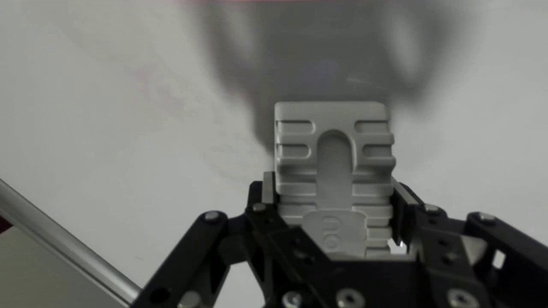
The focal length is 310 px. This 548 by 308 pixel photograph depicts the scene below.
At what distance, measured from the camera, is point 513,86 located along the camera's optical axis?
0.559 feet

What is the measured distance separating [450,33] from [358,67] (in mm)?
48

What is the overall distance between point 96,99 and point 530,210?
281mm

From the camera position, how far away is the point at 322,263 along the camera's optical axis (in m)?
0.088

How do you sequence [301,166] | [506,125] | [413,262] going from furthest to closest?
1. [506,125]
2. [301,166]
3. [413,262]

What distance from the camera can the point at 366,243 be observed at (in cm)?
14.5

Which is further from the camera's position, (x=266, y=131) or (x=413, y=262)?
(x=266, y=131)

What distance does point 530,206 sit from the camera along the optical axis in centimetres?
20.0

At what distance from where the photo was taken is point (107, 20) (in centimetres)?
17.1

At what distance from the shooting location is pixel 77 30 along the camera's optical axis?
0.174m

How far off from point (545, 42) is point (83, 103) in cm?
25.7

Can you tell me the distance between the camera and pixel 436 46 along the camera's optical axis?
16.3 centimetres

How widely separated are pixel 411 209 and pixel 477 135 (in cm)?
9.0

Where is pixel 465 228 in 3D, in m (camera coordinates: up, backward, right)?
(-0.028, -0.120, 0.073)

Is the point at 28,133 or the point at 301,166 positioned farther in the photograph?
the point at 28,133

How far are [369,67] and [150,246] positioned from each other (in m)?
0.206

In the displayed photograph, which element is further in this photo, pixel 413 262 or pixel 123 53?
pixel 123 53

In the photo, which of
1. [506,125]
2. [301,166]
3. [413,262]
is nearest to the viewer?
[413,262]

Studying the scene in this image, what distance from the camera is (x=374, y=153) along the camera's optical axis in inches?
5.77

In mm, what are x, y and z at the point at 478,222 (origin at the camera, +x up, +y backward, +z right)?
(-26, -116, 76)

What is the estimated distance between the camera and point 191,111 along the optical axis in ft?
0.617

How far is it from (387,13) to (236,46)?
8.0 cm

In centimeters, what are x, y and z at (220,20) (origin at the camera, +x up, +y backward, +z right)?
(7.1, -16.5, -2.8)
